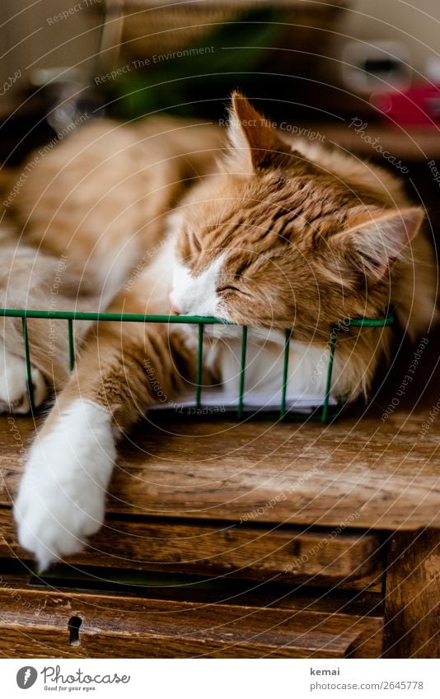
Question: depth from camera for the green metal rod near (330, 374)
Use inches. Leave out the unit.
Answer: 18

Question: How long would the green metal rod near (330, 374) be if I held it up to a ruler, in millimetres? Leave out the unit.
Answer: 48

